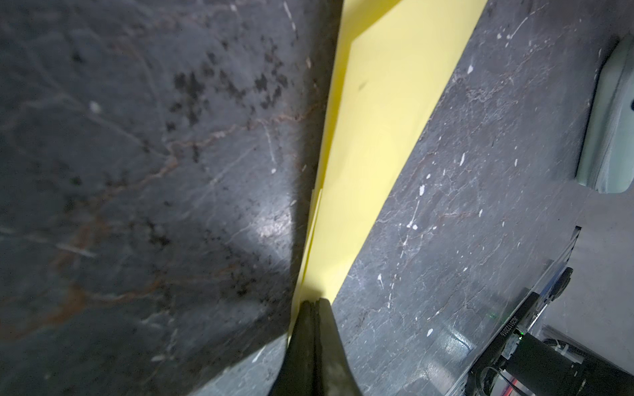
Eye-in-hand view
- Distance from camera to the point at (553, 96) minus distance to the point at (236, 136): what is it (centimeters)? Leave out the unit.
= 11.7
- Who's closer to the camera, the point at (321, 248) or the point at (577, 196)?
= point at (321, 248)
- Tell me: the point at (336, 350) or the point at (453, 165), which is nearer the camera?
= point at (336, 350)
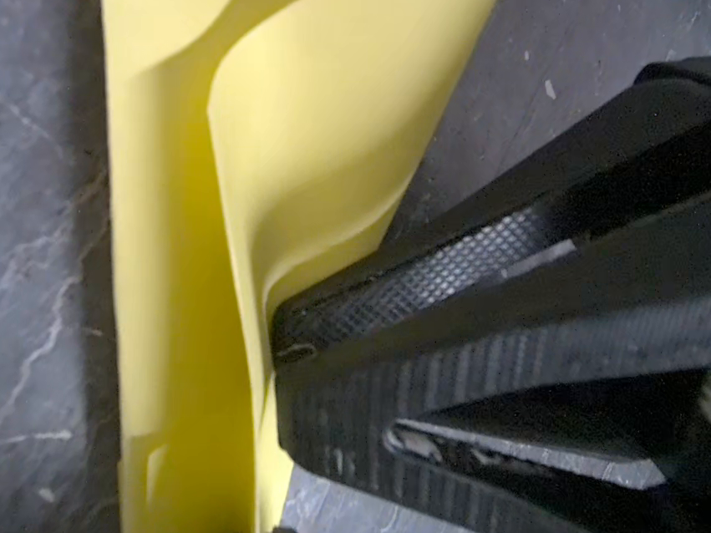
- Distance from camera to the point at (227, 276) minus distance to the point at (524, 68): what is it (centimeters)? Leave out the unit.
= -6.8
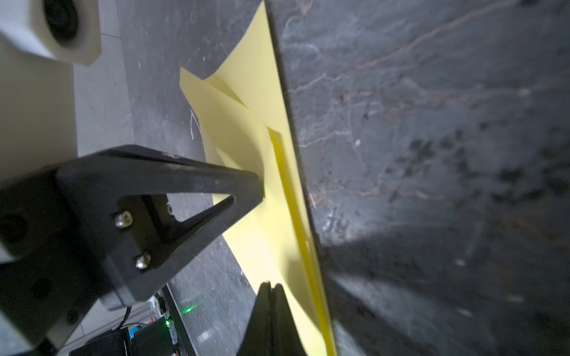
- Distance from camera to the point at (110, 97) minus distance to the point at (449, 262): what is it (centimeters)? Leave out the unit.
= 39.7
